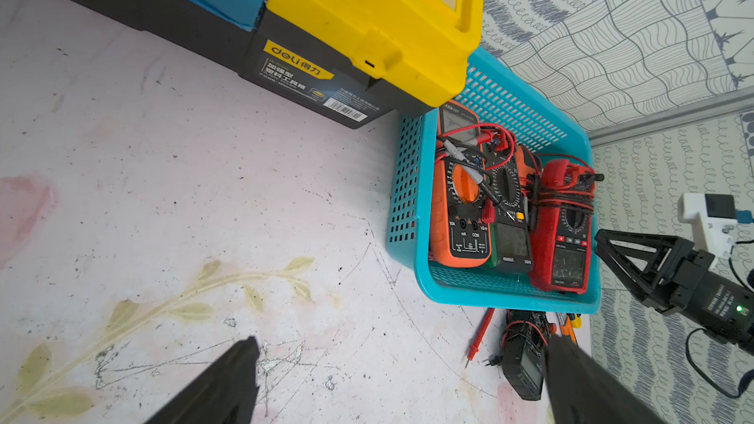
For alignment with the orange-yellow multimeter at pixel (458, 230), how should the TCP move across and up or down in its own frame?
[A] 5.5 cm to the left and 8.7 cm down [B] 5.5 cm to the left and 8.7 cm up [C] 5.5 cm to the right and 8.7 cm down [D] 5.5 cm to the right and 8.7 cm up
C
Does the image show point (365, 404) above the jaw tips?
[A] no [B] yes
A
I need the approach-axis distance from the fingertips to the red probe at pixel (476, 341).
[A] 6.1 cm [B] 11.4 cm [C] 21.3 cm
C
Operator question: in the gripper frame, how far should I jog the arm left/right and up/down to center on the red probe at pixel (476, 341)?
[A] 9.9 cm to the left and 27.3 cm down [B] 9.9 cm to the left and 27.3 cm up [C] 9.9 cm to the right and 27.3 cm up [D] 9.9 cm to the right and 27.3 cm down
D
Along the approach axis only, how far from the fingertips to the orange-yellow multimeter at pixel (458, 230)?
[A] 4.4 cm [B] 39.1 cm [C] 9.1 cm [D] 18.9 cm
D
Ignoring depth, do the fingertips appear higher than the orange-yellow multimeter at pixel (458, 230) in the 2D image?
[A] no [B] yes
A
